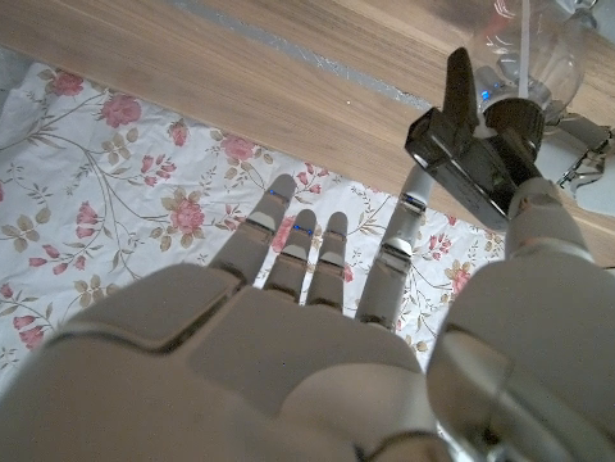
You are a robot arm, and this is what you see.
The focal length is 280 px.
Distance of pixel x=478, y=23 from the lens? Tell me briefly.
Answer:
23.6 centimetres from the camera.
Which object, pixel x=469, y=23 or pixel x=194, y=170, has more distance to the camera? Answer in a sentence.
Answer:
Pixel x=194, y=170 is the farther one.
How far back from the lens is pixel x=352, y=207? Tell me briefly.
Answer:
59.3 centimetres or so.
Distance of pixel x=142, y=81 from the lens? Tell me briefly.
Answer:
51.3 centimetres from the camera.
